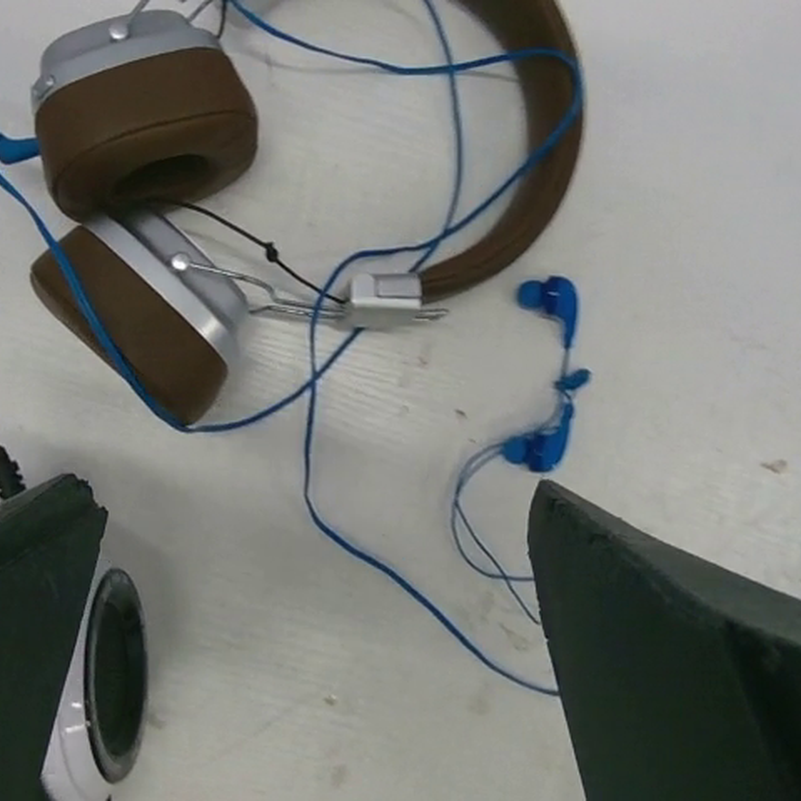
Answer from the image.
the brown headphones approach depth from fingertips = 127 mm
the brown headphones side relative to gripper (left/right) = left
